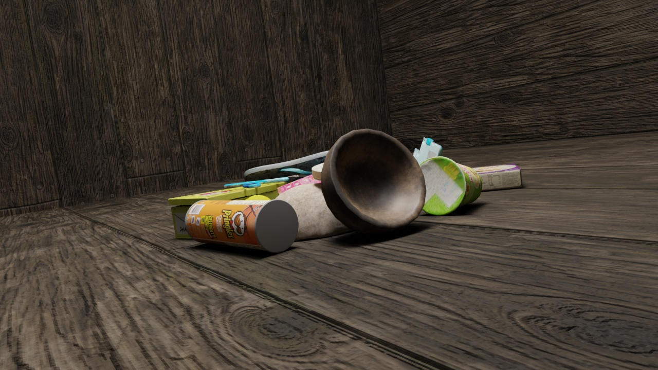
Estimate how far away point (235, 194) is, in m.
0.92
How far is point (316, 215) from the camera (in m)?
0.77
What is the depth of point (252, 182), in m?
0.96
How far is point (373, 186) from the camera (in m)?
0.68
